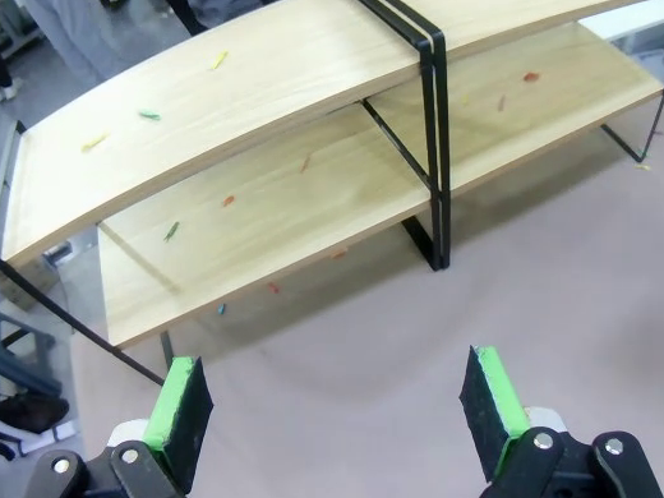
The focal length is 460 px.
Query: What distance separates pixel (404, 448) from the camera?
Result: 0.513m
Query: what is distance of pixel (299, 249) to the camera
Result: 0.499m
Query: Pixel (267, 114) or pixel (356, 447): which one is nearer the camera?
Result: pixel (267, 114)
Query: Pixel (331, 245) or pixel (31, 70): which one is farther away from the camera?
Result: pixel (31, 70)
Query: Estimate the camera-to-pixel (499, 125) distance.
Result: 0.532m
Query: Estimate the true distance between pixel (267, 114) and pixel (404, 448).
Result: 0.404m
